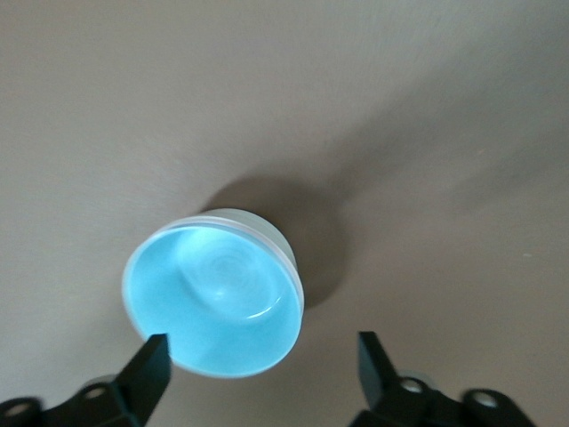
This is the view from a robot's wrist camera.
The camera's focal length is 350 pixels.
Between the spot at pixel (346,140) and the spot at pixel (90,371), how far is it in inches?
12.7 inches.
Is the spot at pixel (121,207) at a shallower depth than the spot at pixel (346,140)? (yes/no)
No.
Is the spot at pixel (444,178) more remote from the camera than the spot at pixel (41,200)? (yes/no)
No.
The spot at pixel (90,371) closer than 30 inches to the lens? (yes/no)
Yes.
